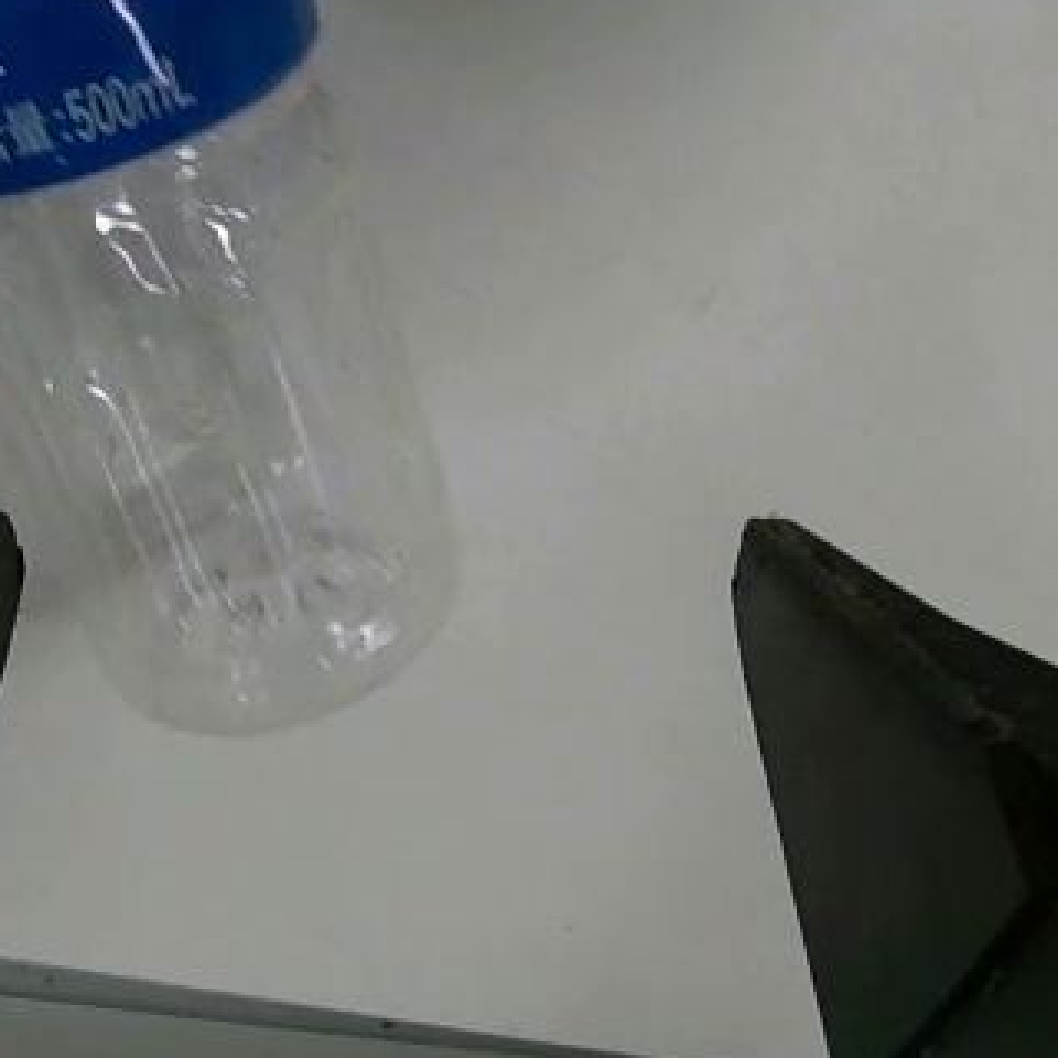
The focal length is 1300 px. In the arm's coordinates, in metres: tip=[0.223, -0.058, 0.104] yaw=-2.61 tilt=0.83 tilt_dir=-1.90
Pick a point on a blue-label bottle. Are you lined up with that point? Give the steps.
Blue-label bottle: at (94, 153)
Where the gripper would land, going straight down: (29, 336)
Offset right in the picture: about -0.013 m (as if seen from straight overhead; perspective puts the point's pixel right of the landing spot)
Offset up in the picture: about 0.041 m
Picture right, in the arm's axes = (cos(yaw), sin(yaw)) = (cos(-2.61), sin(-2.61)) = (-0.862, -0.507)
Picture up, in the arm's axes = (-sin(yaw), cos(yaw)) = (0.507, -0.862)
Move = offset right * picture right + offset up * picture up = -0.013 * (-0.862, -0.507) + 0.041 * (0.507, -0.862) = (0.032, -0.029) m
Target = tip + move = (0.223, -0.058) + (0.032, -0.029) = (0.255, -0.087) m
Distance to move = sqrt(0.032^2 + (-0.029)^2) = 0.043 m
Lined up (within 0.02 m)? 0.043 >= 0.02, so no
